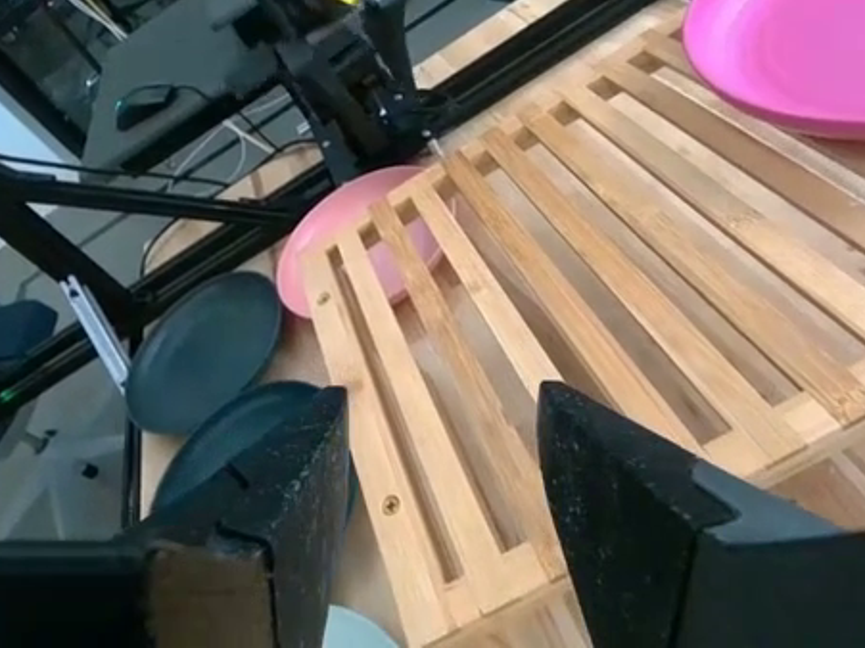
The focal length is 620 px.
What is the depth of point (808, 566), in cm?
4.6
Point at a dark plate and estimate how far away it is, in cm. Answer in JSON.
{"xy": [210, 347], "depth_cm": 64.9}
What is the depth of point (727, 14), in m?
0.319
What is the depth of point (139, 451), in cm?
62.4
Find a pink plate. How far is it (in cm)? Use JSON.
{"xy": [837, 43], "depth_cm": 28.8}
